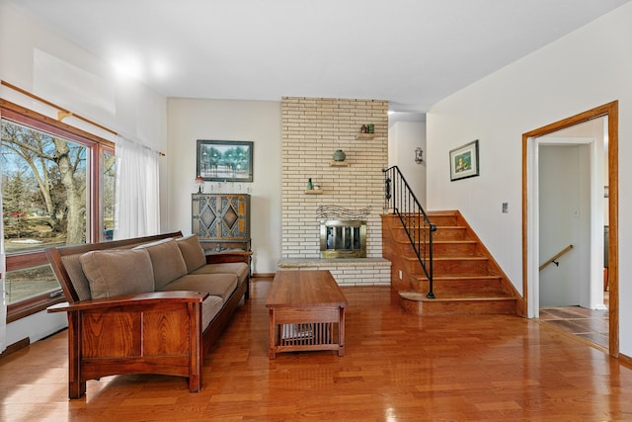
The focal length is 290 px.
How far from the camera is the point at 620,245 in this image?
2.29m

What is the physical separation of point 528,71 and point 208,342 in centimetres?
424

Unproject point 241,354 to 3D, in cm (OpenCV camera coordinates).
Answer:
(-61, 116, 233)

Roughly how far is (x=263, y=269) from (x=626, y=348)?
172 inches

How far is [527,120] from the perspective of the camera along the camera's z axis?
3.22 meters

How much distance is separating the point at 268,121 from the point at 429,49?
2778 mm

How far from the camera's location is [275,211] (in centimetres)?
506

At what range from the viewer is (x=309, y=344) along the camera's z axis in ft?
7.61

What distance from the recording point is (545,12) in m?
2.54

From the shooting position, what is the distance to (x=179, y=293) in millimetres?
1845

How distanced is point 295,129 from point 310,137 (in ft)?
0.92

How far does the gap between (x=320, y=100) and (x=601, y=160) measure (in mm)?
3931

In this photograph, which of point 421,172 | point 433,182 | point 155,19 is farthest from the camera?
point 421,172

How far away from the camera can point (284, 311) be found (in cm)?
226

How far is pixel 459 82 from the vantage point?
13.5 feet

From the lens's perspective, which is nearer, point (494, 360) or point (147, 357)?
point (147, 357)

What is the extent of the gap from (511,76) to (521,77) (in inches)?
7.1

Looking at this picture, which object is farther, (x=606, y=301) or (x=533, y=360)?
(x=606, y=301)

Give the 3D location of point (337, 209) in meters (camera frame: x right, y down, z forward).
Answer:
(0.36, -0.03, 4.90)

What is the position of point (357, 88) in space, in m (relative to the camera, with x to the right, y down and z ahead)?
(0.64, -1.87, 4.37)

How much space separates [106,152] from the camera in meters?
3.64

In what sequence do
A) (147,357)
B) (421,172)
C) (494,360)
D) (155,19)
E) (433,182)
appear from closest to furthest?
(147,357)
(494,360)
(155,19)
(433,182)
(421,172)

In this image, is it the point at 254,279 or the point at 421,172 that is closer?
the point at 254,279
